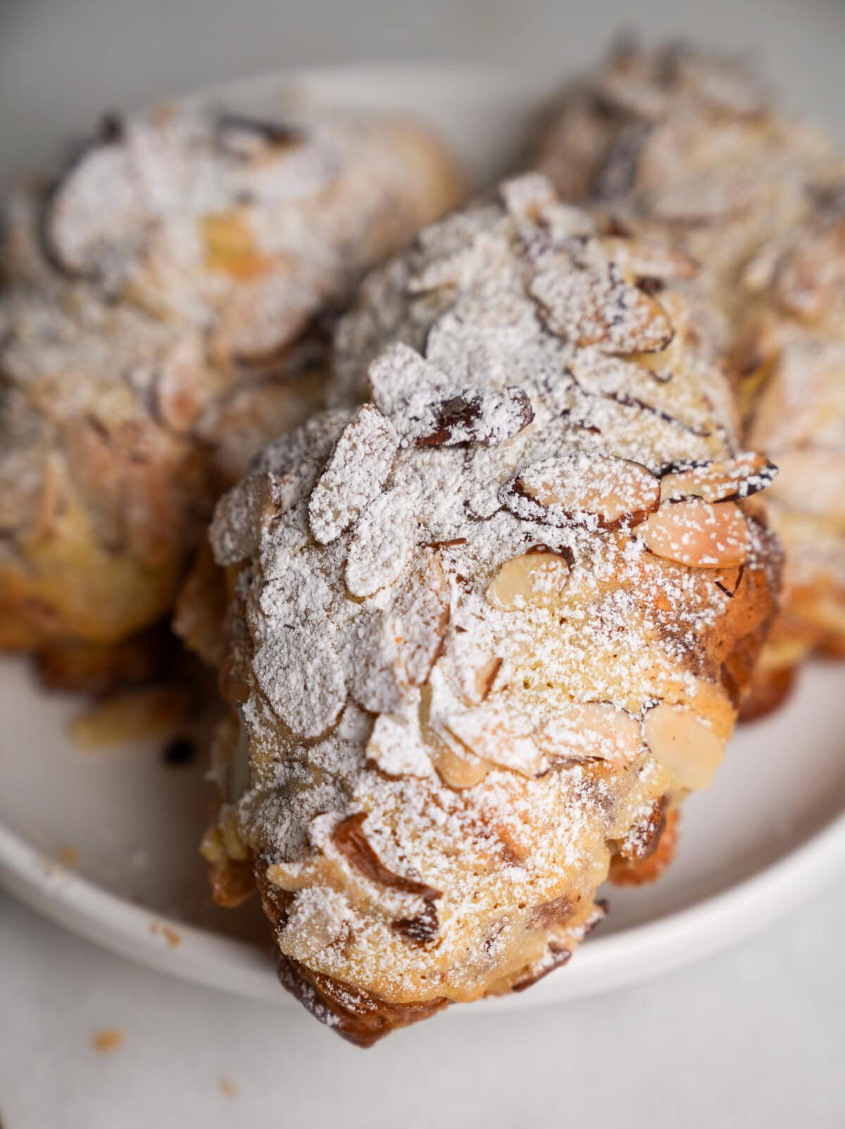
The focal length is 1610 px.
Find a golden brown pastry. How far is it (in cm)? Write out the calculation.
Pixel: (482, 615)
Endpoints: (360, 1042), (590, 222)
Apparent size = sqrt((590 - 360)^2 + (1042 - 222)^2) = 852 px
Real size ≈ 10.8 cm
Distance = focal length * real size / apparent size = 1610 * 10.8 / 852 = 20.4 cm
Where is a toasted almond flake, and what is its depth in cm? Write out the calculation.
Pixel: (584, 491)
Endpoints: (505, 490), (659, 491)
Apparent size = sqrt((659 - 505)^2 + (491 - 490)^2) = 154 px
Real size ≈ 1.9 cm
Distance = focal length * real size / apparent size = 1610 * 1.9 / 154 = 19.9 cm
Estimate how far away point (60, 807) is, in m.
0.256
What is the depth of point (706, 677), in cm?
20.6
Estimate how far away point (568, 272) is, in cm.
22.5
